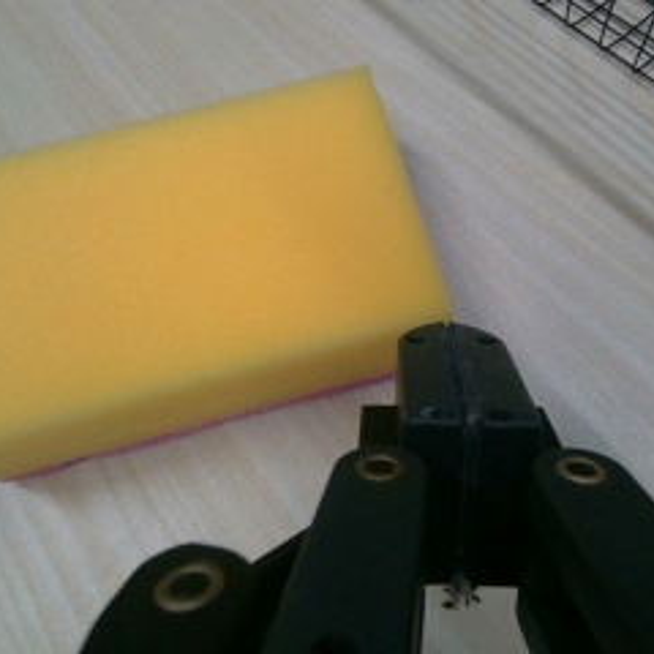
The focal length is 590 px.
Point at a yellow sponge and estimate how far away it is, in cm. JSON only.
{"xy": [175, 271], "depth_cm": 12.2}
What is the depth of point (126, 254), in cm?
12.4
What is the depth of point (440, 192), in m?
0.160
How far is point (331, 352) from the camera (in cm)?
11.8
